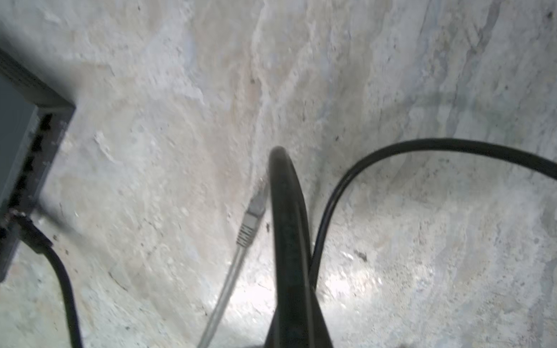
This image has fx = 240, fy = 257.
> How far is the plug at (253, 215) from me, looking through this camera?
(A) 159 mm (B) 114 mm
A
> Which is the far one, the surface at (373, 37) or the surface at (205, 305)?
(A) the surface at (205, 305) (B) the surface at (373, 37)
A
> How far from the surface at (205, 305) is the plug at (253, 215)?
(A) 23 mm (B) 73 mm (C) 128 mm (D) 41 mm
B
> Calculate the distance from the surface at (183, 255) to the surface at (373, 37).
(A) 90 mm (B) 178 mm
B
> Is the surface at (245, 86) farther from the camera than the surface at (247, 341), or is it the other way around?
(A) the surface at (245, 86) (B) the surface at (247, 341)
B
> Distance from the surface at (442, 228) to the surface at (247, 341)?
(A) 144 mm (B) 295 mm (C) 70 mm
A
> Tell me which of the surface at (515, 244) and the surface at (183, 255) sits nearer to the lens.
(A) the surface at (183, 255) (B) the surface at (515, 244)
B
